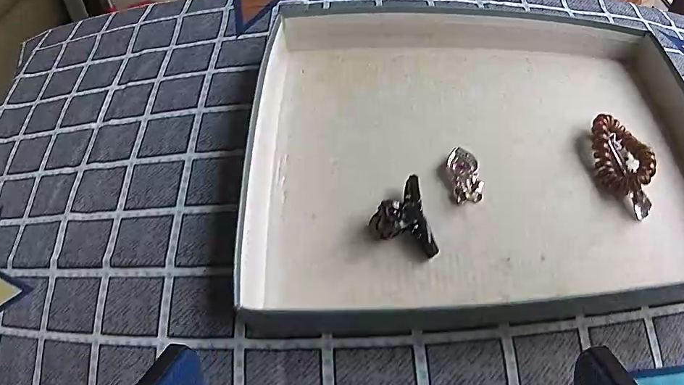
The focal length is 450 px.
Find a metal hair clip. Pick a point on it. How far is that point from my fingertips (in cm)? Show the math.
Where the fingertips would meet: pixel (386, 336), depth ≈ 13.1 cm
Metal hair clip: pixel (392, 219), depth ≈ 21.8 cm
Ahead = object depth − fingertip depth = 21.8 − 13.1 = 8.7 cm
Right of the fingertips ≈ 0.3 cm
Down from the fingertips ≈ -3.5 cm
Total distance = √(ahead² + right² + down²) = √(8.7² + 0.3² + (-3.5)²) = 9.4 cm
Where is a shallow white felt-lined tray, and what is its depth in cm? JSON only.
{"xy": [364, 101], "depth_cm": 28.0}
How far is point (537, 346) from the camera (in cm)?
20.6
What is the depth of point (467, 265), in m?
0.224
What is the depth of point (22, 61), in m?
0.312
